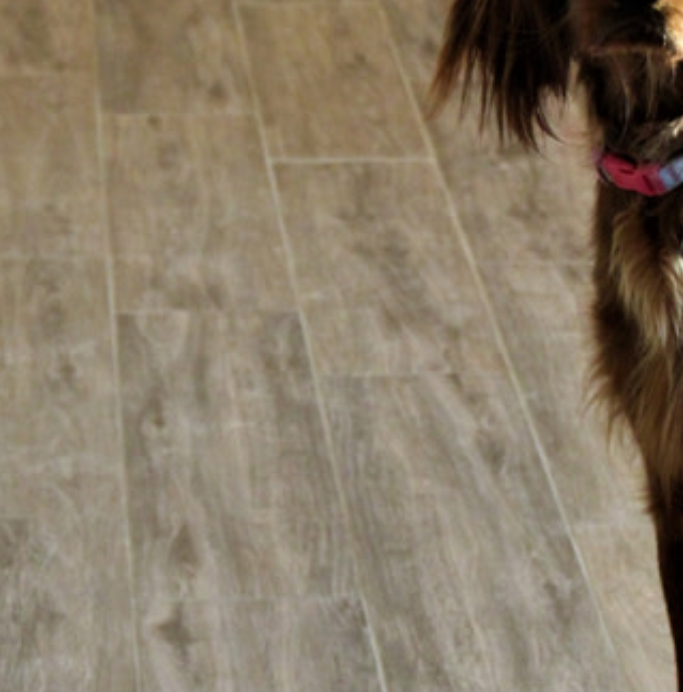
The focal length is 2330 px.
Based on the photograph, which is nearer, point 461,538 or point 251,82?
point 461,538

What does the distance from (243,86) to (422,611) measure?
58.6 inches

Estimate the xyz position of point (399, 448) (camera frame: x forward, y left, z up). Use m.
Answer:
(2.60, -0.06, -0.11)

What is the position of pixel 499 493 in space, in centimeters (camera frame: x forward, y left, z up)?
(251, -17, -16)

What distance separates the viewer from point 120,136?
3.42 meters

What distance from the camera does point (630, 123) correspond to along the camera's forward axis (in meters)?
1.61

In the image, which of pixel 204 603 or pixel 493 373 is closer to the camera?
pixel 204 603

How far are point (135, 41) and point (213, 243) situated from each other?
2.64ft

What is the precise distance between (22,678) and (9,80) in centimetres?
163

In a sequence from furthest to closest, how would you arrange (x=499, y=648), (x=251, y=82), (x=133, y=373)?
(x=251, y=82) > (x=133, y=373) > (x=499, y=648)

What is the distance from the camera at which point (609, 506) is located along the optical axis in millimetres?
2491

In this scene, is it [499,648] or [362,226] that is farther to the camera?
[362,226]

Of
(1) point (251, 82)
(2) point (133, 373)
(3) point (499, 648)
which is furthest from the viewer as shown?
(1) point (251, 82)

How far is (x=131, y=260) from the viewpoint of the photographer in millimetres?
3036

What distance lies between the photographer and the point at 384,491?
251 cm

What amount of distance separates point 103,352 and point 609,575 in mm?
744

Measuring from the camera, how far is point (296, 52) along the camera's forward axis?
376 cm

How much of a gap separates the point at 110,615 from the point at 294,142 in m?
1.27

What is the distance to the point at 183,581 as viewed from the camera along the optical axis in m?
2.35

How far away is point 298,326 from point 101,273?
0.97 feet

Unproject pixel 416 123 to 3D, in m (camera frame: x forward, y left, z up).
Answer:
(3.49, -0.11, 0.33)

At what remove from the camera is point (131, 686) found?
2178 millimetres

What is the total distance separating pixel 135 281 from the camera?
2976mm
